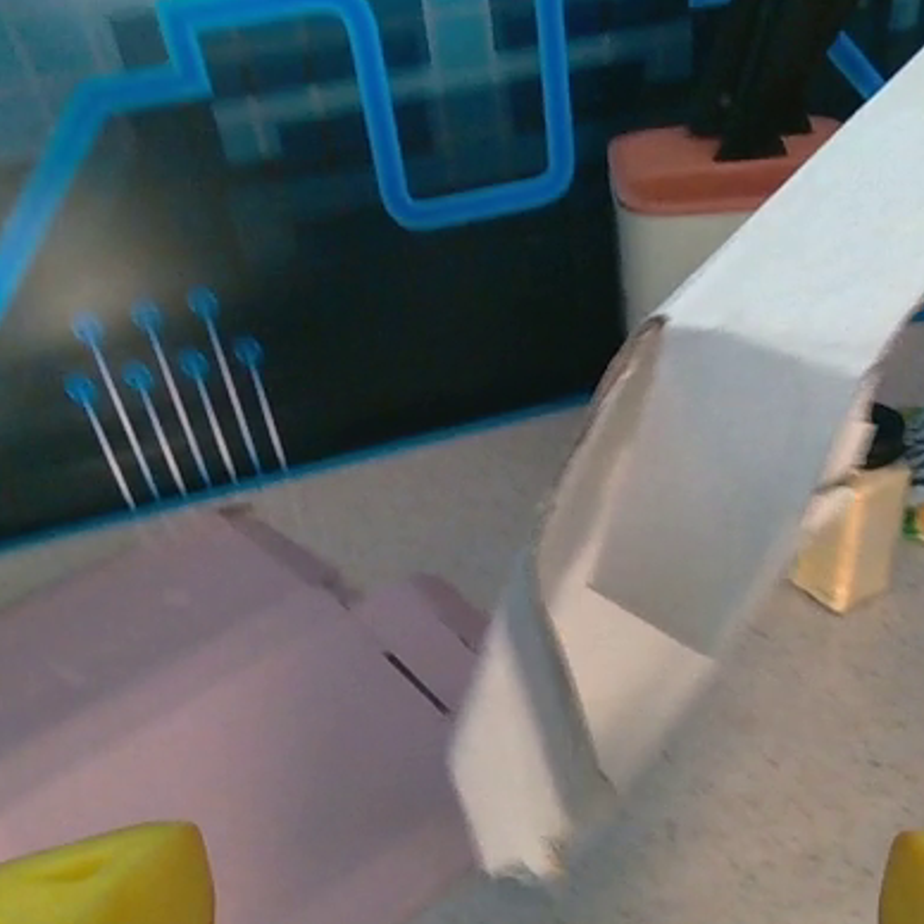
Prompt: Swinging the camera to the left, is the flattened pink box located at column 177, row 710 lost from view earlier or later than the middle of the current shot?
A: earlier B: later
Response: B

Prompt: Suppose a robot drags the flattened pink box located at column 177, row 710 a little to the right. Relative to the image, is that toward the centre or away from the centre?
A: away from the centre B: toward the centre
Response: B

